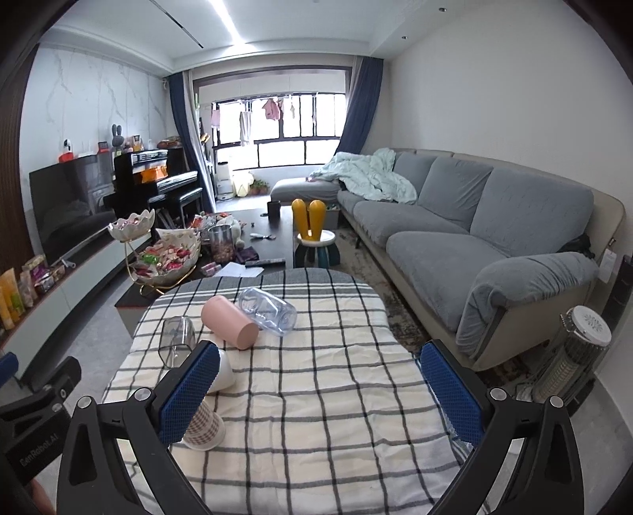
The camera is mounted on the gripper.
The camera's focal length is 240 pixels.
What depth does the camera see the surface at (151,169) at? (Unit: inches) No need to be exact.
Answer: Roughly 75 inches from the viewpoint.
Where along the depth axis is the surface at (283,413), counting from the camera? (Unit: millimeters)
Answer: The surface at (283,413) sits about 312 millimeters away.
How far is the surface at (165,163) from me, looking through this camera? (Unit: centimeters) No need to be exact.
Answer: Close to 257 centimeters.
